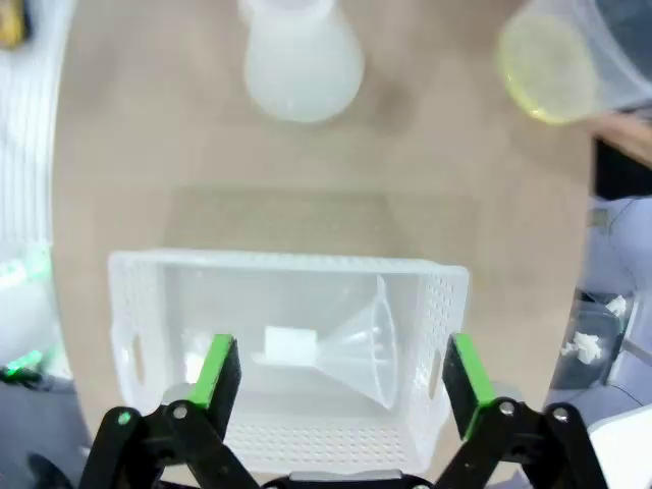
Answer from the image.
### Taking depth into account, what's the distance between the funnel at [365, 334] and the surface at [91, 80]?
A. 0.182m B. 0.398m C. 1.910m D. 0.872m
B

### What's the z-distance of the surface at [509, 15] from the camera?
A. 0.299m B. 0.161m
A

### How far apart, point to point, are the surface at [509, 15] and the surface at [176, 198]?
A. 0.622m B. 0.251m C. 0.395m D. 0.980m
C

